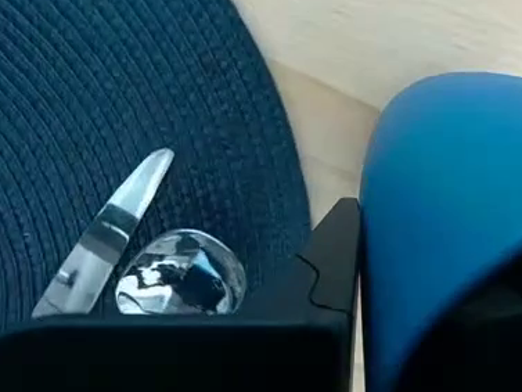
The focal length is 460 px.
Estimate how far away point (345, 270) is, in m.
0.071
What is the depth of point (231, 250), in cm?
16.7
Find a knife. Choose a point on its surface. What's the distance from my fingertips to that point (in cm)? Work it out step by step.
Where the fingertips would meet: at (372, 225), depth ≈ 10.9 cm
Knife: at (78, 281), depth ≈ 16.7 cm
Forward = object depth - fingertip depth = 16.7 - 10.9 = 5.8 cm
Right of the fingertips ≈ -10.3 cm
Down from the fingertips ≈ 3.1 cm
Straight-line distance = √(forward² + right² + down²) = √(5.8² + (-10.3)² + 3.1²) = 12.2 cm
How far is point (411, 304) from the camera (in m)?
0.063
